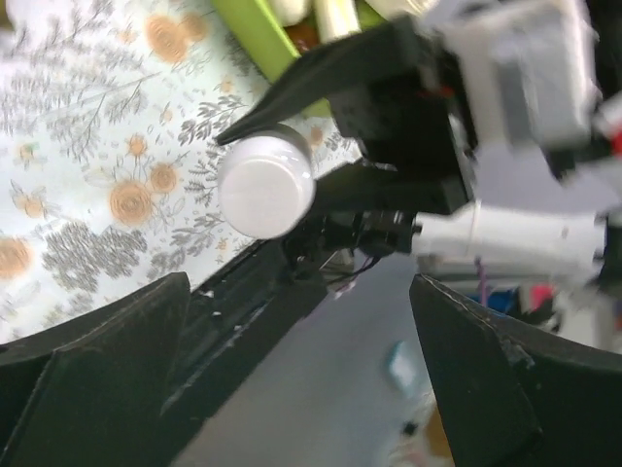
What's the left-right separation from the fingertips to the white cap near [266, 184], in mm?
15 left
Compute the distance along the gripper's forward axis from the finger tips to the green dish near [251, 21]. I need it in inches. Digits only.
13.7
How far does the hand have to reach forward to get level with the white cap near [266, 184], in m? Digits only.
0.047
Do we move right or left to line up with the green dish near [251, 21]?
left
